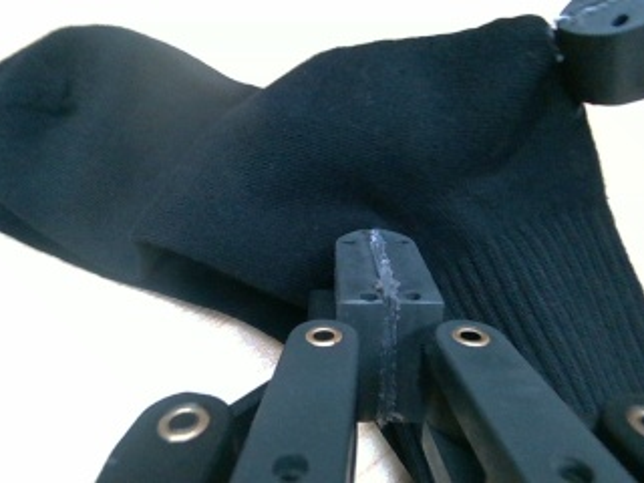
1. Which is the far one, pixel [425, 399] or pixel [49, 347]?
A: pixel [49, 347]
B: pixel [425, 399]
A: pixel [49, 347]
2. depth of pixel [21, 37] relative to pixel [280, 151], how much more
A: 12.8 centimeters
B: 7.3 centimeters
B: 7.3 centimeters
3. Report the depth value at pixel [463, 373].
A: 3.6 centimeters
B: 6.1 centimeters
B: 6.1 centimeters
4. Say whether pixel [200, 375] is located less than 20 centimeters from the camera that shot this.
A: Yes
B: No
A: Yes
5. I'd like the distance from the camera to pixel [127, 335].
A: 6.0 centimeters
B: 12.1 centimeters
B: 12.1 centimeters
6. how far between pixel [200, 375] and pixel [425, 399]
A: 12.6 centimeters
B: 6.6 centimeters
B: 6.6 centimeters
